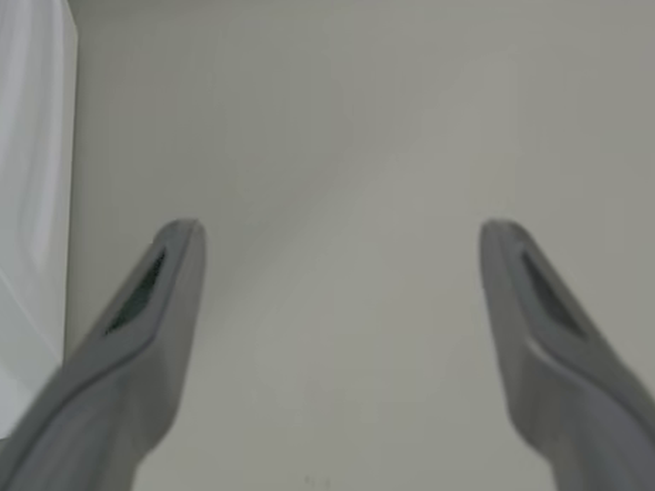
**How far away from the viewer does the point at (x=435, y=159) sit?**
26.3in

**What's the distance to the point at (x=408, y=391) from the camera position?**
20.9in

**distance from camera to the point at (x=287, y=439)?**
20.1in

**quick check: the point at (x=261, y=31) or the point at (x=616, y=378) closer to cam?**
The point at (x=616, y=378)

